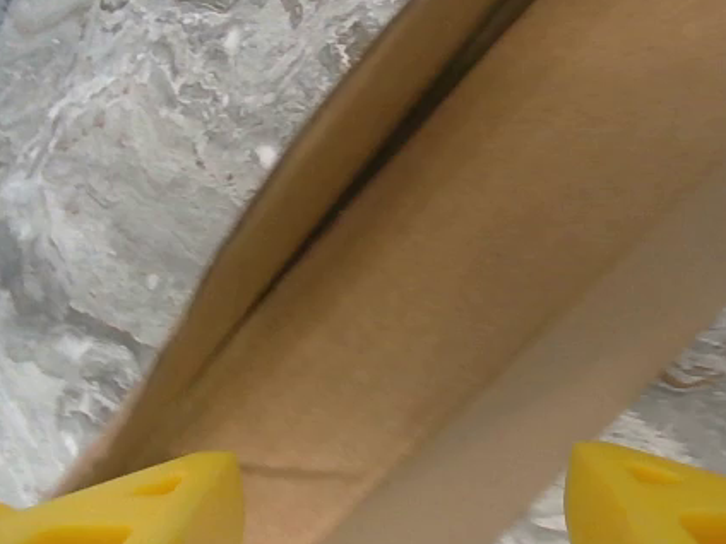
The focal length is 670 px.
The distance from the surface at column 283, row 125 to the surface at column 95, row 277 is 181 mm.
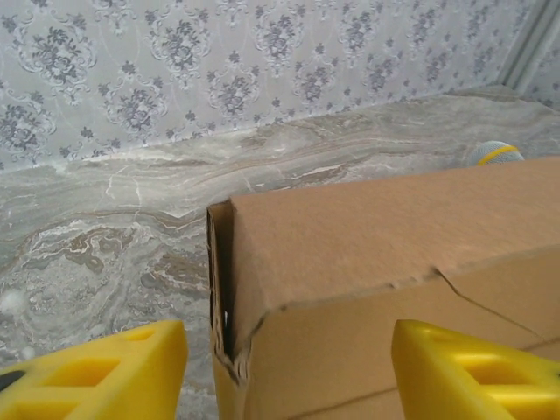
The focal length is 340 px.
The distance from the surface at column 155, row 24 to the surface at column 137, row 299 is 267 mm.
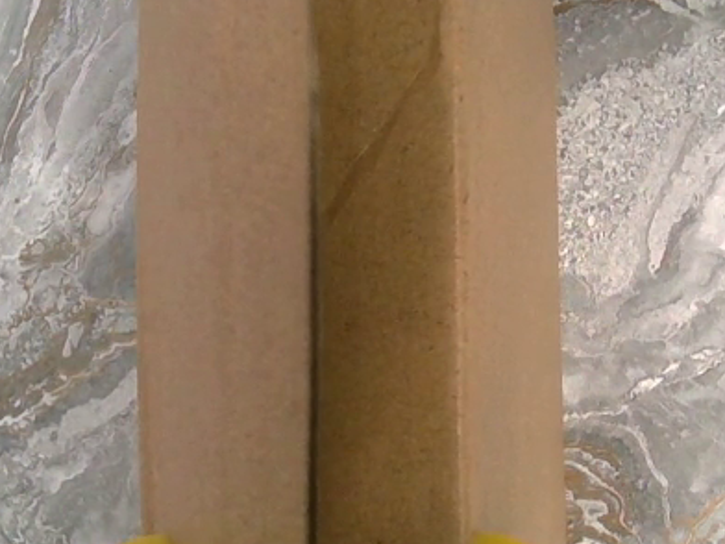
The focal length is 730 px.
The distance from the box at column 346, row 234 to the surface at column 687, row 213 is 177 mm.
